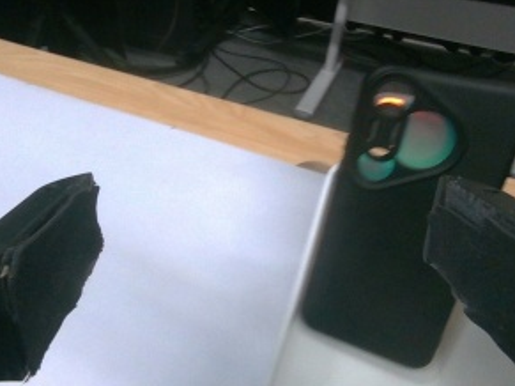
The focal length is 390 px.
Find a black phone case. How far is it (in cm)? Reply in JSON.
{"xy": [377, 298], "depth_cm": 22.1}
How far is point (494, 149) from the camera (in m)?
0.182
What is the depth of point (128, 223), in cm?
30.9
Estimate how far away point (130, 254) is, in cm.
28.9
